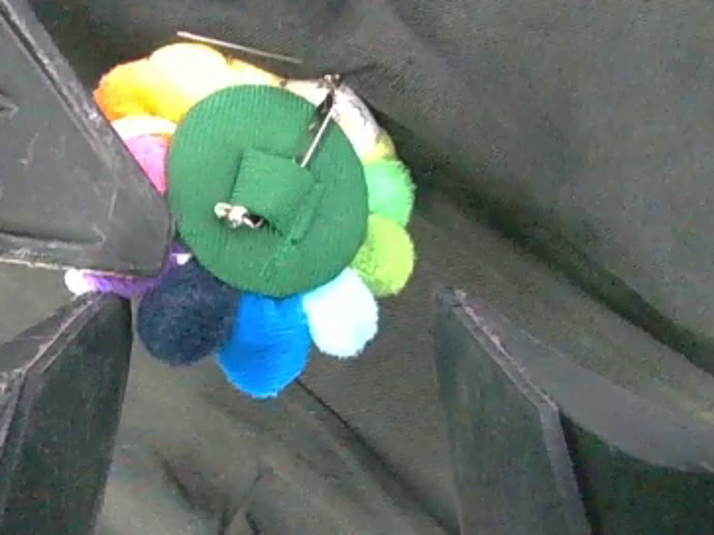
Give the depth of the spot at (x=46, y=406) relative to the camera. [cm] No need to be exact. 10 cm
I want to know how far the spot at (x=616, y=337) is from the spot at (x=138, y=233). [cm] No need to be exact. 12 cm
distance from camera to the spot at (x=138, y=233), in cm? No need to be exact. 13 cm
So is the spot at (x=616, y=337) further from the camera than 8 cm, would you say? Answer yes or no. yes
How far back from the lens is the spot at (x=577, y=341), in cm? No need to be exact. 19 cm
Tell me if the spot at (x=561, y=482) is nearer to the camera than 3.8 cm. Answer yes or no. no
